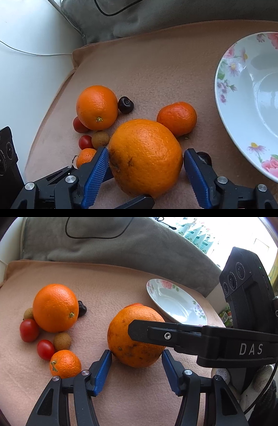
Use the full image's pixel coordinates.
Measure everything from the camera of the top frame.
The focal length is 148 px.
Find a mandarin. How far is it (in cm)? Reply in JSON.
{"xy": [177, 118], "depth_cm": 13.4}
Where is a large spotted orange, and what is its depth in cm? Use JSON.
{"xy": [144, 153], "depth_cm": 10.1}
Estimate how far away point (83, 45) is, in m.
0.43
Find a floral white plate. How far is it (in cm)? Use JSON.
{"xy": [223, 76], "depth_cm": 13.4}
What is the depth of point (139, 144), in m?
0.10
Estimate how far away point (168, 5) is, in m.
0.20
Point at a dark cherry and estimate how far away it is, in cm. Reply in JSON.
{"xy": [126, 104], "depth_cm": 20.9}
